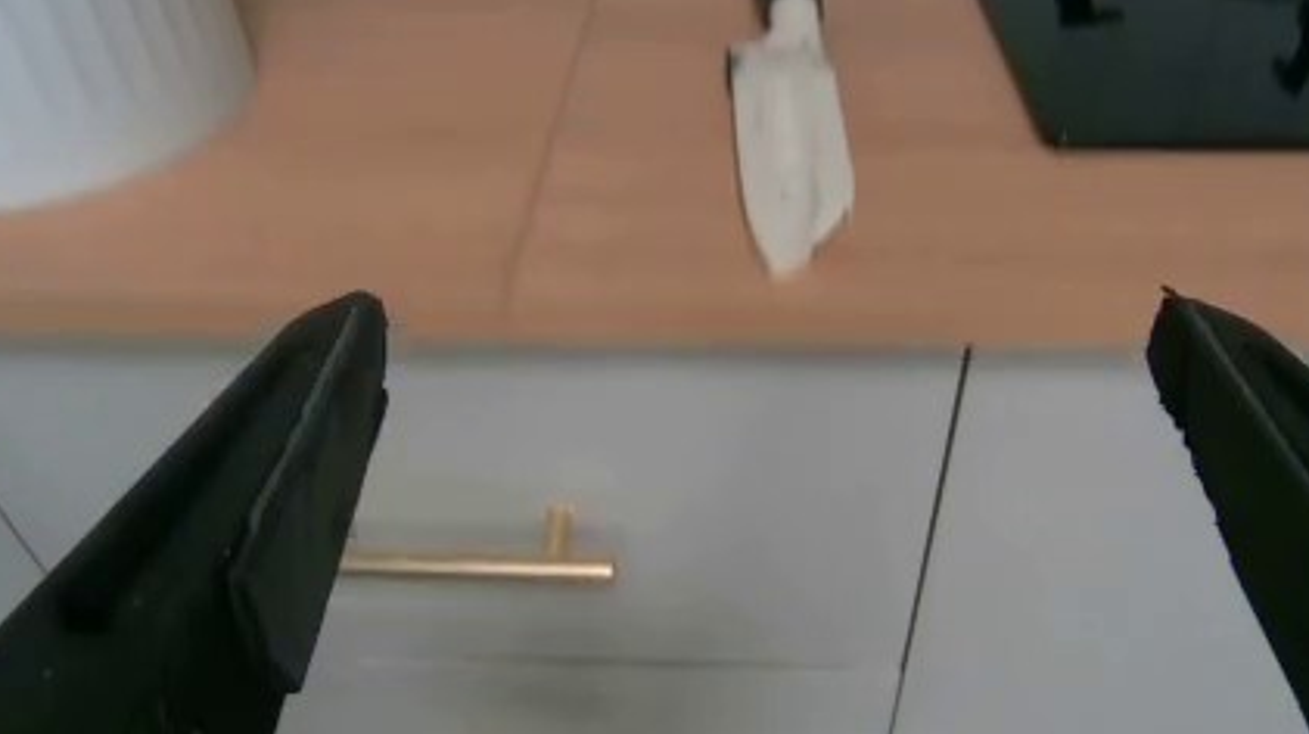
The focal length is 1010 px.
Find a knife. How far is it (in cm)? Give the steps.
Pixel: (791, 104)
Edges: (730, 114), (838, 96)
Size in the image = √((838 − 730)² + (114 − 96)²) = 109 px
Actual size ≈ 4.3 cm
Depth = focal length × actual size ÷ size in the image = 1010 × 4.3 ÷ 109 = 39.8 cm
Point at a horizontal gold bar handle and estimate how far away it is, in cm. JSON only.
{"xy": [477, 564], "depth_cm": 40.8}
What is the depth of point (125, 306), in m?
0.33
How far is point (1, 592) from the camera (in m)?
0.47
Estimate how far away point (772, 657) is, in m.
0.50
